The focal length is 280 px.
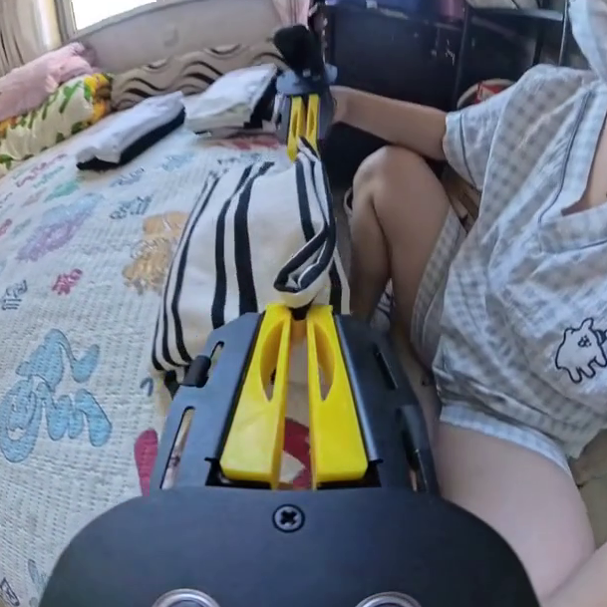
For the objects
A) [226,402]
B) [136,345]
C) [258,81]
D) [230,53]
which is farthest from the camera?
[230,53]

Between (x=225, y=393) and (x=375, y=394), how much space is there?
4.5 centimetres

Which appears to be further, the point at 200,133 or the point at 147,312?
the point at 200,133

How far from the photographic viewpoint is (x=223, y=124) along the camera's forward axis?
1.931 feet

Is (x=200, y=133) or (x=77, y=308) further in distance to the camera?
(x=200, y=133)

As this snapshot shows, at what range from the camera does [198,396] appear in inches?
3.07

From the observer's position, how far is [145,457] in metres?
0.197

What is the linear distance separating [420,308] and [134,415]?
55.1 cm

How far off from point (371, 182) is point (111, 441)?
0.599 metres

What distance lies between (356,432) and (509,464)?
421mm

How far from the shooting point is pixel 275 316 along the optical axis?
0.113 meters

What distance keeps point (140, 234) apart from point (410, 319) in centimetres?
57.8

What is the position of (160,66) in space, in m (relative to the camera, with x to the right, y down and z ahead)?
(-0.743, -1.238, 1.021)

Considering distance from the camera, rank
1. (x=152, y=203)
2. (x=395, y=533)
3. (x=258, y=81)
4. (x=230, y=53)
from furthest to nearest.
1. (x=230, y=53)
2. (x=258, y=81)
3. (x=152, y=203)
4. (x=395, y=533)

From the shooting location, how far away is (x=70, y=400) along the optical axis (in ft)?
0.747

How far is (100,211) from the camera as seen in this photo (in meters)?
0.436

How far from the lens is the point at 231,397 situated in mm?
78

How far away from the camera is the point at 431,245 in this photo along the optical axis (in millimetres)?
513

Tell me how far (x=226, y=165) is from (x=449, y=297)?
50.4cm

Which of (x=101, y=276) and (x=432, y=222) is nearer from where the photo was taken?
(x=101, y=276)

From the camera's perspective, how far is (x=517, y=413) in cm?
31.6

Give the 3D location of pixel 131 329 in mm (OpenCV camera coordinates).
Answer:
(-199, 31, 286)

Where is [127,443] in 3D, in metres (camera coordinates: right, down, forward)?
(-0.160, 0.128, 0.206)
